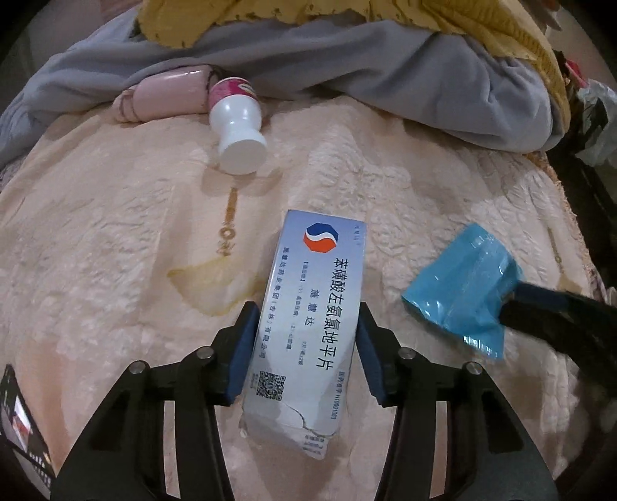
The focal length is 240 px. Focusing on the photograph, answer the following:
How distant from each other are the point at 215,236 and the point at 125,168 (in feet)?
0.459

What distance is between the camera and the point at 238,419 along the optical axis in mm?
104

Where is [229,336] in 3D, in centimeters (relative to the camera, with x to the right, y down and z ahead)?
(-3.1, 3.4, 8.8)

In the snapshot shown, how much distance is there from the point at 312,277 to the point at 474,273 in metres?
0.120

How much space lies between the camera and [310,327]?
0.339ft

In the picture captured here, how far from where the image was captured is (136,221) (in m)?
0.153

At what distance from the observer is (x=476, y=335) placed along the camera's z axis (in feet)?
0.384

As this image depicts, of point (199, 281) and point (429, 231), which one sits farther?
point (429, 231)

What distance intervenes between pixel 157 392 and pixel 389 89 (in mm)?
293

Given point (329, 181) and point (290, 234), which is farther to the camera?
point (329, 181)

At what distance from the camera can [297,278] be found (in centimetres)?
11.5

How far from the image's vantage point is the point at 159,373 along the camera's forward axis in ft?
0.216

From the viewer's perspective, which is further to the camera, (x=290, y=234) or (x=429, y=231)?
(x=429, y=231)

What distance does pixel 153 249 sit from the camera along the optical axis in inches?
5.69

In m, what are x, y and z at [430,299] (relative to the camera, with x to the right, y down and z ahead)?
(0.078, 0.030, 0.133)

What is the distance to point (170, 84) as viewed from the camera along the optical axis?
0.186m

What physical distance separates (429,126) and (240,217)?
0.244 meters

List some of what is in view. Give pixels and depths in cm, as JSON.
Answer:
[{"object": "peach bedspread", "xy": [115, 231], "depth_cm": 14.7}, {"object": "heaped grey blanket", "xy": [424, 77], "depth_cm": 17.4}, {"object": "pink case", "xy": [165, 93], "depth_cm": 19.0}, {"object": "red label", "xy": [234, 88], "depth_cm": 17.4}]
